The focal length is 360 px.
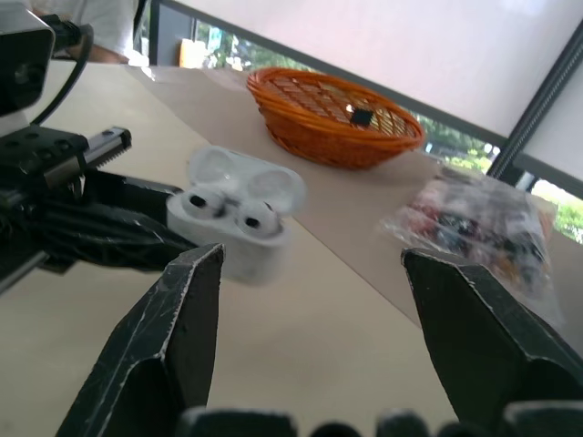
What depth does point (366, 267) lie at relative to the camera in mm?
342

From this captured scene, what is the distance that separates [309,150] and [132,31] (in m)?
1.014

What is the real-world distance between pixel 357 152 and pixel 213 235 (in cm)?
35.1

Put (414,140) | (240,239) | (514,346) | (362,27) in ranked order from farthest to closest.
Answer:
1. (362,27)
2. (414,140)
3. (240,239)
4. (514,346)

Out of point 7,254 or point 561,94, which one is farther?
point 561,94

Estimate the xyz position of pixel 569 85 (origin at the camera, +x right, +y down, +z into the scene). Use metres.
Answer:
(0.483, -0.236, 0.616)

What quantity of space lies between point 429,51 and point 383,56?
0.366ft

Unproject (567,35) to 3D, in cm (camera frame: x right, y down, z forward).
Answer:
(49.5, -33.2, 63.7)

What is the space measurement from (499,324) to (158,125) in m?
0.488

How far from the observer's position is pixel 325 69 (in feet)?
3.130

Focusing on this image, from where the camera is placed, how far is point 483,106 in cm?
75.1

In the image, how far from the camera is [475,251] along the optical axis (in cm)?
36.3

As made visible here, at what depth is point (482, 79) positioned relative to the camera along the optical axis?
2.423ft

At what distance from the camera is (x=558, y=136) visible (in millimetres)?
637

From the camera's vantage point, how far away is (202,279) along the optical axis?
8.3cm

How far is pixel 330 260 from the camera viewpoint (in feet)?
1.104

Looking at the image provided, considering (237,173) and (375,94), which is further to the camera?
(375,94)

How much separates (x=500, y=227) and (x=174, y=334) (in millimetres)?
394

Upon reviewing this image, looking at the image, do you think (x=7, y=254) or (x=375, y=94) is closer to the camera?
(x=7, y=254)

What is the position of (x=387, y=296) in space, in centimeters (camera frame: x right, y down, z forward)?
(8.3, 6.8, 31.5)

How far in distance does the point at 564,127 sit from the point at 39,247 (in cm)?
78.3

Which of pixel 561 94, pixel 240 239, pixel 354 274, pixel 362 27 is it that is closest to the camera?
pixel 240 239

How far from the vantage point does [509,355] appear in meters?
0.061
